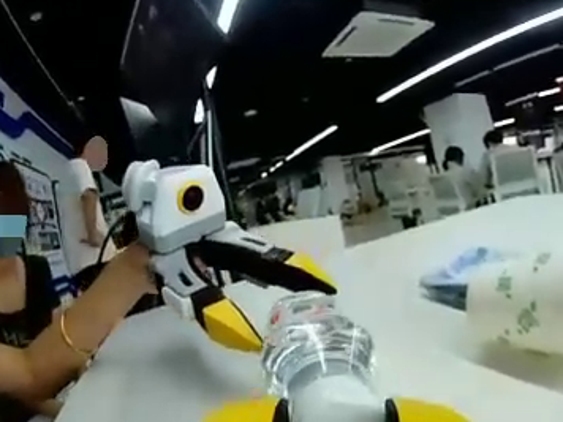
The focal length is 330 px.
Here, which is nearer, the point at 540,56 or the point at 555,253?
the point at 555,253

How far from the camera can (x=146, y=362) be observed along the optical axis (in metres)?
0.34

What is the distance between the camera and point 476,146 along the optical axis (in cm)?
437.5

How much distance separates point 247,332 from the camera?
0.21 metres

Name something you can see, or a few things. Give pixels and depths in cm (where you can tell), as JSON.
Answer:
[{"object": "person", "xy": [16, 324]}, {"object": "bottle", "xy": [315, 334], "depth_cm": 13.4}, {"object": "paper cup", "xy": [540, 296], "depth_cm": 13.0}]

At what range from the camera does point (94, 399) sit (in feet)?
0.85

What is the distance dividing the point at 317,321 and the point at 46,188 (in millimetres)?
3725

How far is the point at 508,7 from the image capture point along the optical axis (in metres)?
2.58

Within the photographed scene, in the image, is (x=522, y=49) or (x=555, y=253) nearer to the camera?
(x=555, y=253)

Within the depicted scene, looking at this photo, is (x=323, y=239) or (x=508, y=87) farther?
(x=508, y=87)

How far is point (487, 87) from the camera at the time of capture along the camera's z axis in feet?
14.25

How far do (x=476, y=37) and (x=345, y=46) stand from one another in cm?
172.8

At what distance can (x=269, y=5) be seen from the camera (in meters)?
2.69

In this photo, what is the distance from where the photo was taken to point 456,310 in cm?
27.0

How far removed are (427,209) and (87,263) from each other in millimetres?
3538

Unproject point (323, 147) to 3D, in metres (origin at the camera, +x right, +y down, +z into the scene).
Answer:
(0.630, -0.984, 5.123)

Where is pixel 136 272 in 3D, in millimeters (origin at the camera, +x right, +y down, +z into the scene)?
(-148, 58, 315)

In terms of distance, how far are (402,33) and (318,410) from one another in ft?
12.13
